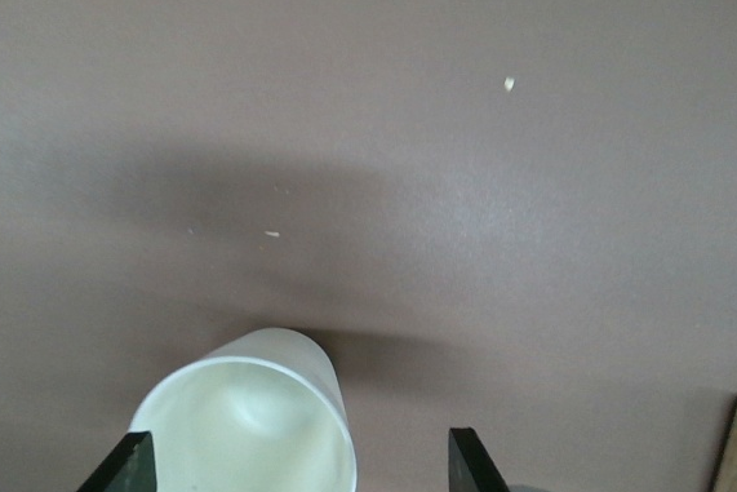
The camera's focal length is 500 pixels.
Projected onto the approach axis, the distance from the fingertips to the cup comes to 3 inches.
Relative to the gripper, the cup is on the left.
